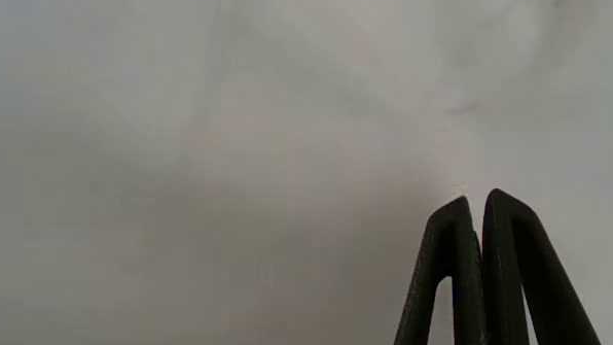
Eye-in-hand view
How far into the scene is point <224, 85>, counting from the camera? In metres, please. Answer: about 0.131 m
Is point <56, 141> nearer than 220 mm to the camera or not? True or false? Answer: true
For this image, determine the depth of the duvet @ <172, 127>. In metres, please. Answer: about 0.131 m
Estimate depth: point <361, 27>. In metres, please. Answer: about 0.133 m
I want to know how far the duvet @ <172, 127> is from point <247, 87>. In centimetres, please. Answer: about 1.6 cm
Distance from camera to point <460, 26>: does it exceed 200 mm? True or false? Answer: false
